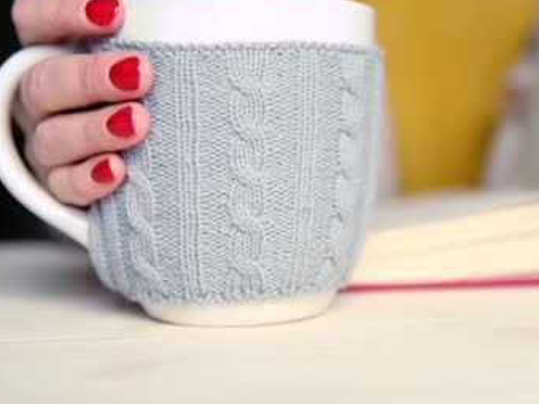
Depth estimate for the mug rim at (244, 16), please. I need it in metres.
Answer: 0.459 m
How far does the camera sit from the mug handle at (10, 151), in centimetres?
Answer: 48.7 cm
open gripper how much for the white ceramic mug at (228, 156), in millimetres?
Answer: 108 mm
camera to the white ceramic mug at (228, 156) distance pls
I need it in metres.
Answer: 0.463 m
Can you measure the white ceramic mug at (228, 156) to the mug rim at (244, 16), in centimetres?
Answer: 4.5 cm
